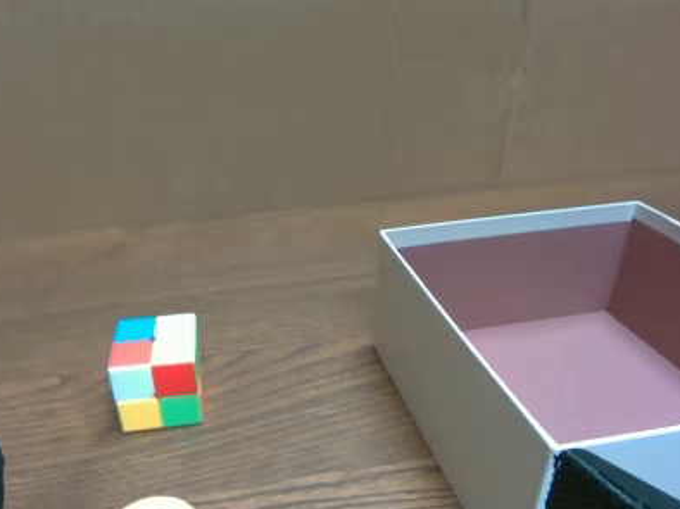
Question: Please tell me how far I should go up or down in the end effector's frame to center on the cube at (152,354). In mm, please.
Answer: You'd move 114 mm down.

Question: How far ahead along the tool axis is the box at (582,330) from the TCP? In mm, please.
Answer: 279 mm in the pointing direction.

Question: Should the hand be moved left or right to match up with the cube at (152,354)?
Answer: Left, no doubt.

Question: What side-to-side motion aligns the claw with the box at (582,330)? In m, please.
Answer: Roughly 0.223 m right.

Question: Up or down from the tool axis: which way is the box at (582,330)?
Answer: The gripper should go down.

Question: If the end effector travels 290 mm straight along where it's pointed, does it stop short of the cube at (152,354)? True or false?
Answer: False.

